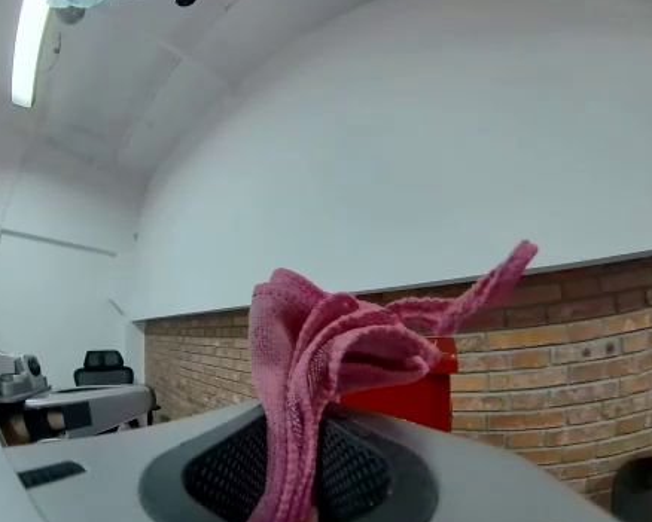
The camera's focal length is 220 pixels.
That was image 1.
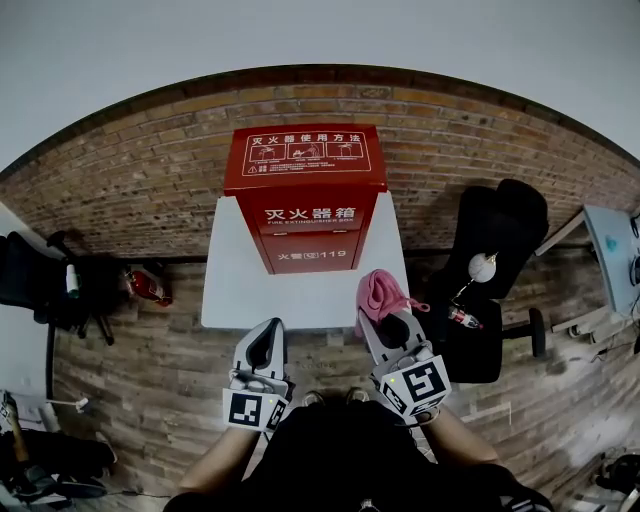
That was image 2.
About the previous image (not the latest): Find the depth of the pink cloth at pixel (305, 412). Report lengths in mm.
77 mm

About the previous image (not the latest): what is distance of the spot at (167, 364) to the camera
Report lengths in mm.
1353 mm

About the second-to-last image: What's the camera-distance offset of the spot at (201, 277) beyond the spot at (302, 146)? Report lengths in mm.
188 mm

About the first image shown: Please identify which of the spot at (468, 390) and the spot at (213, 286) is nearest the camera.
The spot at (468, 390)

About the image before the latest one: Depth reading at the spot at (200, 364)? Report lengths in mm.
1137 mm

